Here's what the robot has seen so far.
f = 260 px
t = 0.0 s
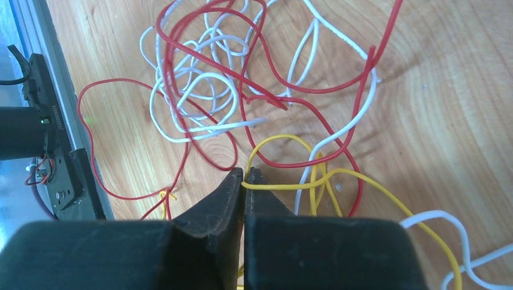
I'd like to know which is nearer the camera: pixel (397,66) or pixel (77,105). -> pixel (397,66)
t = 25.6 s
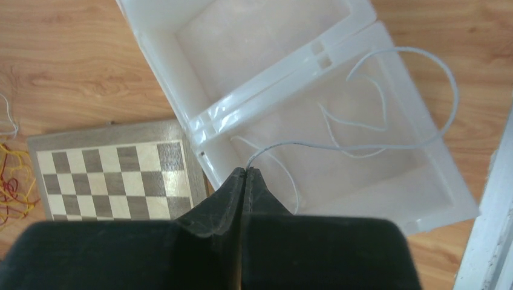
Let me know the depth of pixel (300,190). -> 0.251 metres
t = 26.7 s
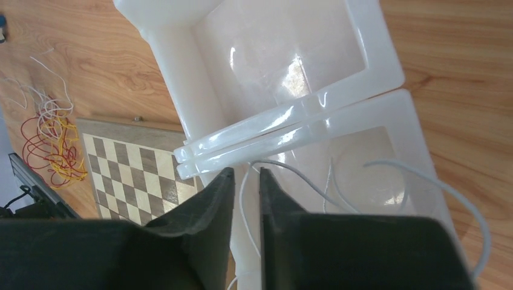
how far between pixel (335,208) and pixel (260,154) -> 0.098 metres
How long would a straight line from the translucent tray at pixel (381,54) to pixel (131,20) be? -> 0.175 metres
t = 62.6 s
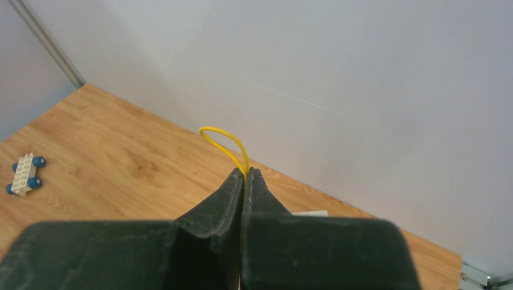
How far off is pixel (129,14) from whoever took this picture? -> 0.482 metres
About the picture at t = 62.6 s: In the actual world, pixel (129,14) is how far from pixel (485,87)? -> 0.549 metres
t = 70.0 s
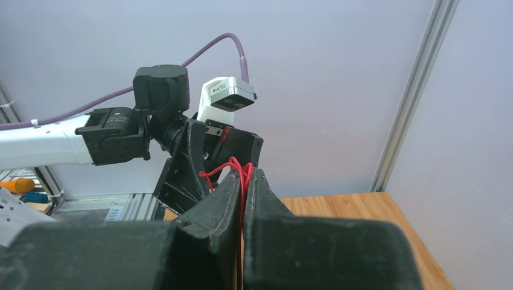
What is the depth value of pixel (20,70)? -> 0.584 metres
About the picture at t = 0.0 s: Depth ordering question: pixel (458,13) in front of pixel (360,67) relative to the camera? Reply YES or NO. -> YES
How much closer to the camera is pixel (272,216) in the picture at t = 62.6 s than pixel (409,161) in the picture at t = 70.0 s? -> 0.692 metres
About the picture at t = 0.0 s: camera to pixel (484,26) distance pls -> 0.089 metres
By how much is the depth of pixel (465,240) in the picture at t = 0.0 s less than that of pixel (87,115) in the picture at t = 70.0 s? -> 0.233 metres
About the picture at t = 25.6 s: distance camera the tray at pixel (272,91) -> 0.169 metres
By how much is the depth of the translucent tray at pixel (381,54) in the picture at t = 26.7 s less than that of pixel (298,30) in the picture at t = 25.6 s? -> 0.136 metres
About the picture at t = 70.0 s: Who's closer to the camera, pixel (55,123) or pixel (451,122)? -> pixel (55,123)
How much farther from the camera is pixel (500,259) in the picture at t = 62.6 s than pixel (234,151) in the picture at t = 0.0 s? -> 0.258 metres
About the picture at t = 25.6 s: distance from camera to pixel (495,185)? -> 0.206 metres
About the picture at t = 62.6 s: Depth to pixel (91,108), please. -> 0.784 metres
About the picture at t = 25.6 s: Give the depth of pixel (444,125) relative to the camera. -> 0.202 metres
